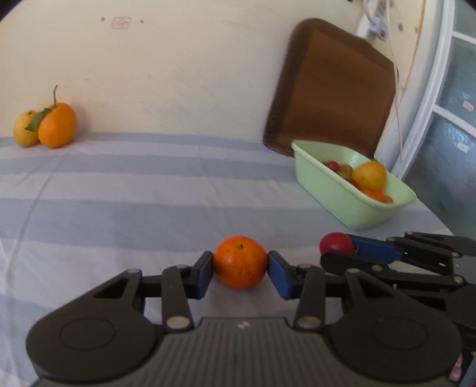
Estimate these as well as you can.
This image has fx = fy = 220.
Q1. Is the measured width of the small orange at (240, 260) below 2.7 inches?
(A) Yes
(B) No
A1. A

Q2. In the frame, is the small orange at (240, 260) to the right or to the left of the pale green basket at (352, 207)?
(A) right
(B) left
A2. B

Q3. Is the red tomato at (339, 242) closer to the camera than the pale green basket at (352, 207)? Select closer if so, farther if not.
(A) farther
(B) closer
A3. B

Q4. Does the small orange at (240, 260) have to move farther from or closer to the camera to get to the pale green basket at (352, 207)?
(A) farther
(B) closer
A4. A

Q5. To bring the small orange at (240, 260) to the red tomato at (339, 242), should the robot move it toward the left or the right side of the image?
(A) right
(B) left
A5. A

